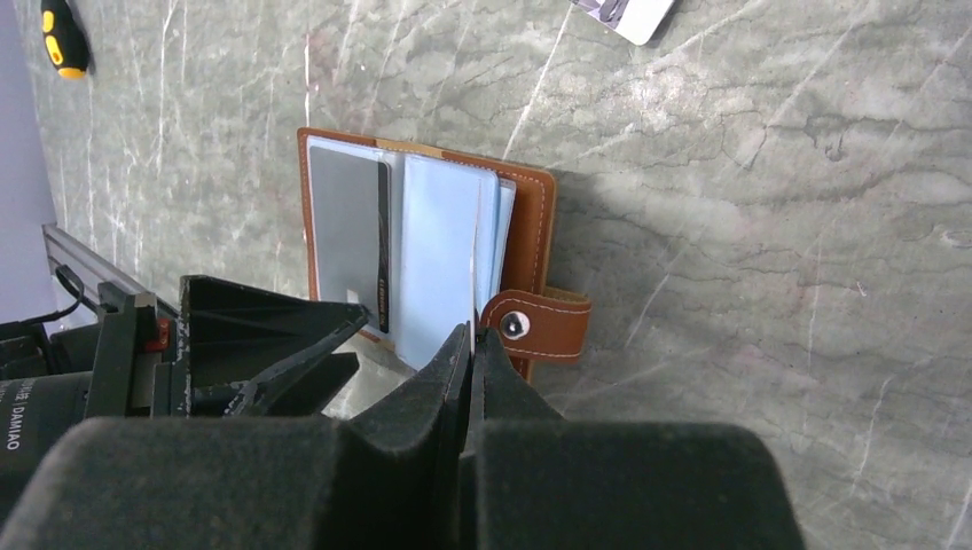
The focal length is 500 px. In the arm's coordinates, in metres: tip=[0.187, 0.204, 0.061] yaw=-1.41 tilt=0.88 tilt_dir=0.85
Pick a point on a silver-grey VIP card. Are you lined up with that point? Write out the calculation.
Silver-grey VIP card: at (349, 178)
Going straight down, the gripper lands at: (520, 315)
Gap right in the image: about -0.106 m
Gap up in the image: about 0.041 m
Image right, in the arm's axes = (cos(yaw), sin(yaw)) = (cos(-1.41), sin(-1.41)) = (0.160, -0.987)
Image up, in the arm's axes = (-sin(yaw), cos(yaw)) = (0.987, 0.160)
Move = gap right * image right + gap up * image up = -0.106 * (0.160, -0.987) + 0.041 * (0.987, 0.160) = (0.024, 0.111) m
New position = tip + move = (0.187, 0.204) + (0.024, 0.111) = (0.211, 0.315) m
Distance to move = sqrt(0.024^2 + 0.111^2) = 0.114 m
Lined up (within 0.02 m)? 0.114 >= 0.02, so no
